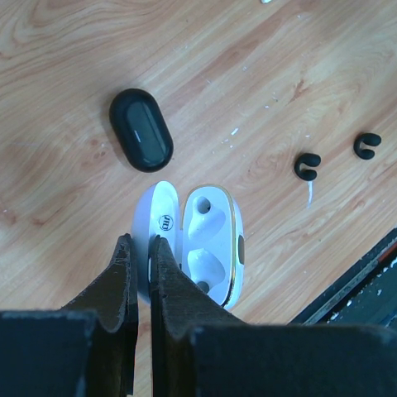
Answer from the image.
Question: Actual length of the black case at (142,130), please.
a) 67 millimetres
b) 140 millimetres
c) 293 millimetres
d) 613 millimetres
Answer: a

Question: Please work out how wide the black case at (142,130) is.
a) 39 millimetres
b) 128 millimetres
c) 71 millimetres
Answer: a

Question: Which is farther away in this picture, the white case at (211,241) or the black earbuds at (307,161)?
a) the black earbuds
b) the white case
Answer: a

